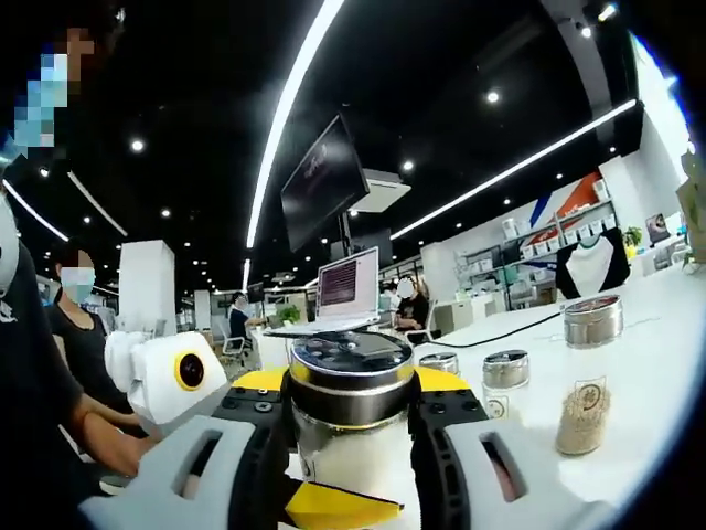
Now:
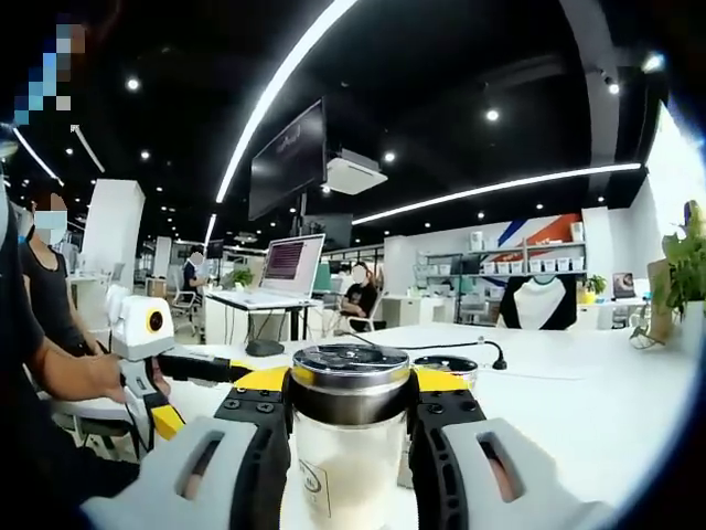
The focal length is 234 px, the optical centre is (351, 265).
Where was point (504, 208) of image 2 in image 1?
[527, 187]
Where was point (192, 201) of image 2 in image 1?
[223, 250]
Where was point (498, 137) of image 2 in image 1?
[503, 117]
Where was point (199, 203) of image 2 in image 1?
[230, 251]
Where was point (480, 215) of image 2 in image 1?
[506, 202]
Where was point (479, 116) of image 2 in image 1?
[481, 101]
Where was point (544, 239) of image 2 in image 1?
[572, 207]
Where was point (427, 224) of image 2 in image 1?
[458, 224]
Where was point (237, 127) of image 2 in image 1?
[252, 169]
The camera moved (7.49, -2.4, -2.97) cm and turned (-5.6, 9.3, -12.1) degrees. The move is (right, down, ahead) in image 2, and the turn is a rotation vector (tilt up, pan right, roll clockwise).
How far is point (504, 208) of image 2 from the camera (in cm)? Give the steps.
Same point in image 1: (527, 187)
Lens distortion: too large to triangulate
Estimated depth ≈ 438.0 cm
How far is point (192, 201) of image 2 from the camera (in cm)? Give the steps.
Same point in image 1: (223, 250)
Lens distortion: too large to triangulate
Estimated depth ≈ 459.4 cm
